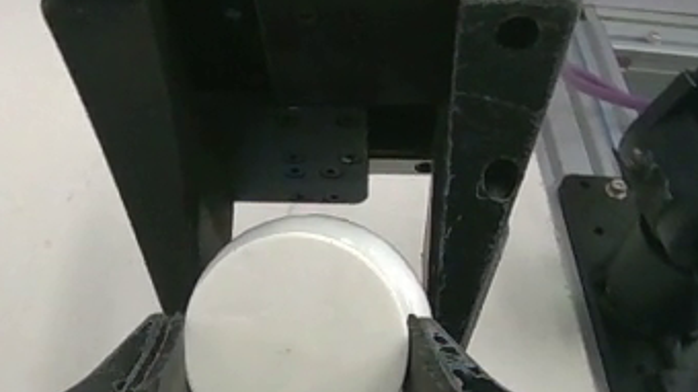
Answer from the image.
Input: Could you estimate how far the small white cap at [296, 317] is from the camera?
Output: 0.137 m
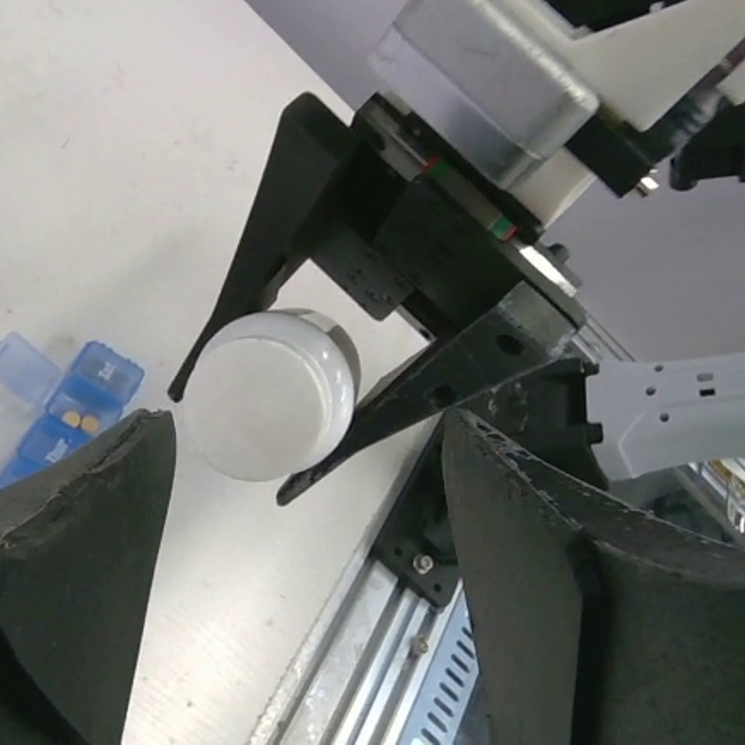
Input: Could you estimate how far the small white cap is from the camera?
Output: 0.183 m
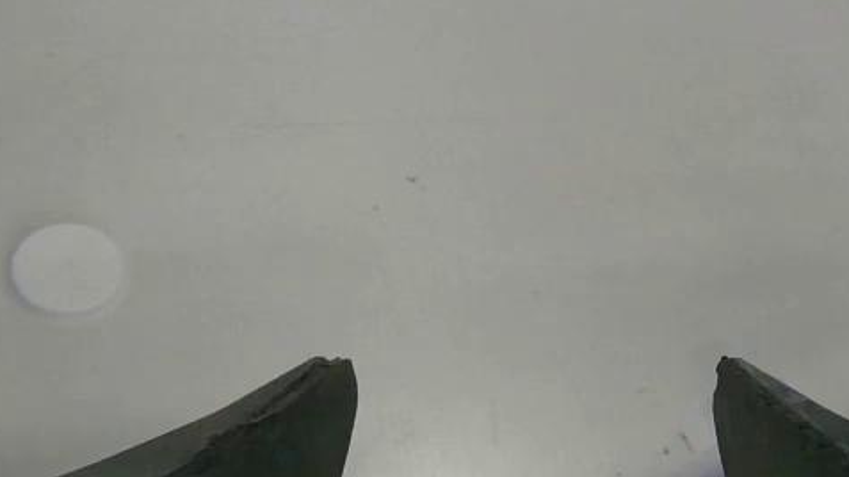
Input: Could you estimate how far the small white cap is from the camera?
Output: 0.290 m
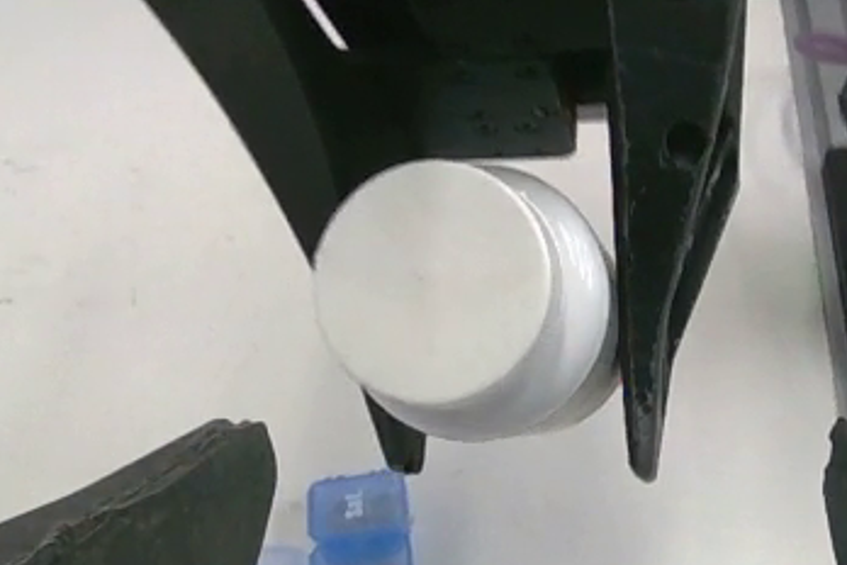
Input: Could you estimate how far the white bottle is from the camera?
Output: 0.150 m
